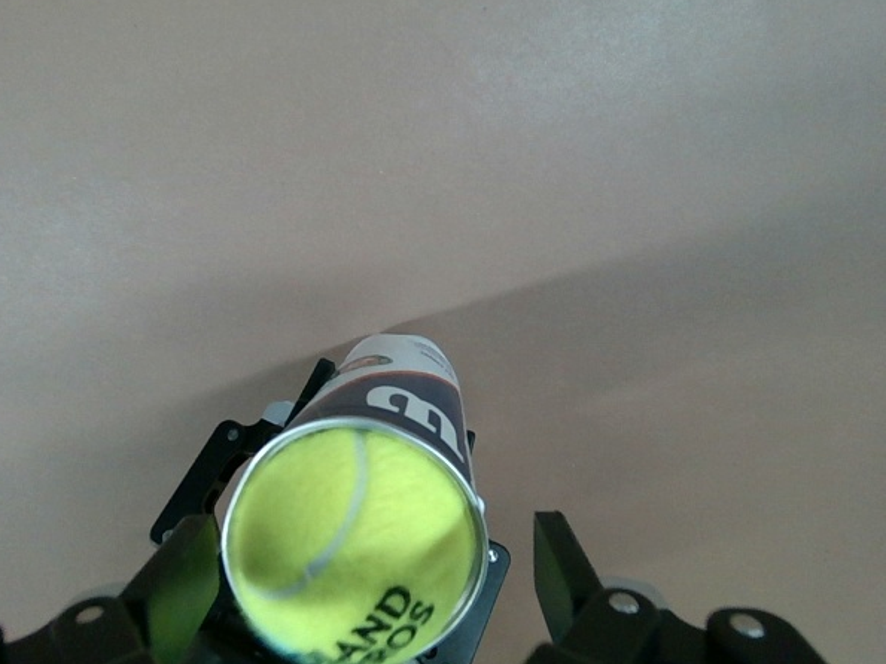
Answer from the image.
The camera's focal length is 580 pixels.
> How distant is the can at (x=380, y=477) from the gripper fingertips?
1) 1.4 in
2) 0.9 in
2) 0.9 in
